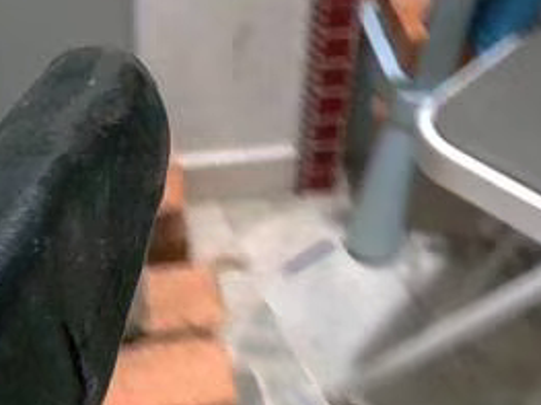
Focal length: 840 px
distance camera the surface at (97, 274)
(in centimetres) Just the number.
8.1
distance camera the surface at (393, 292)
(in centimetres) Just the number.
119.7
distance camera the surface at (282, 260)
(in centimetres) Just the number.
123.3
